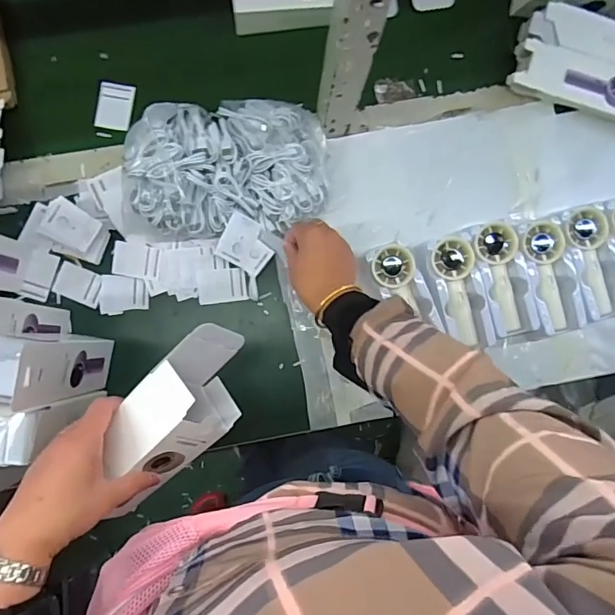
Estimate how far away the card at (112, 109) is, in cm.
67.1
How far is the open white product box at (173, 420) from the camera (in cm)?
46.1
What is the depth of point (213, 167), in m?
0.595
